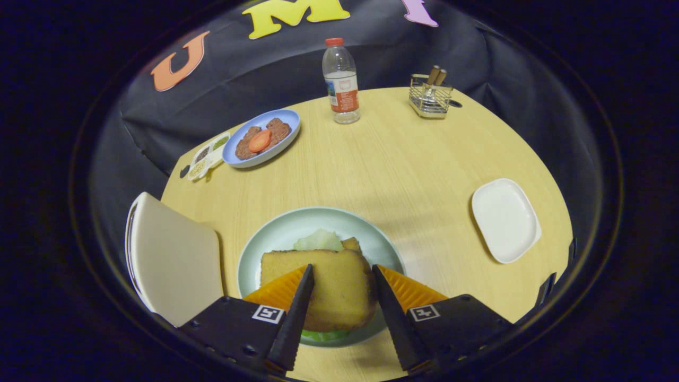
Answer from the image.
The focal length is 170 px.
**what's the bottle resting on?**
the bottle is on the light wooden table.

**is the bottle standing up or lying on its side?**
standing upright

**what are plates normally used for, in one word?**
eating

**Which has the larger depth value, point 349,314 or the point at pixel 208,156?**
the point at pixel 208,156

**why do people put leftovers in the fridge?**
the cold slows down germs, so the food stays safe to eat for longer.

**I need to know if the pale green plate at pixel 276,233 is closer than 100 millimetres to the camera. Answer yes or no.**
no

